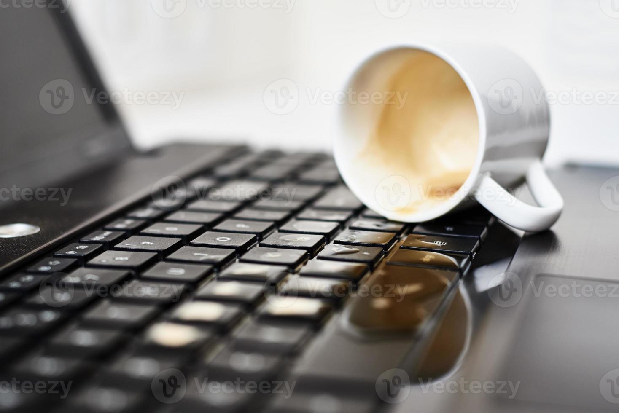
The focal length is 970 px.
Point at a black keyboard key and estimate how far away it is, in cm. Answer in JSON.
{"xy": [372, 321], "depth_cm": 25.9}
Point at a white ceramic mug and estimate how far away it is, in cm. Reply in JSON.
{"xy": [448, 134], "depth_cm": 35.6}
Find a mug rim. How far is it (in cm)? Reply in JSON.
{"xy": [480, 146], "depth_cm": 31.1}
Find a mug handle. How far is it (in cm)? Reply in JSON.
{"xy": [520, 208], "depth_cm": 31.6}
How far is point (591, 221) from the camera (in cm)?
34.0
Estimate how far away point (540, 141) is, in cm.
34.1
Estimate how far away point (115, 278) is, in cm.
28.0
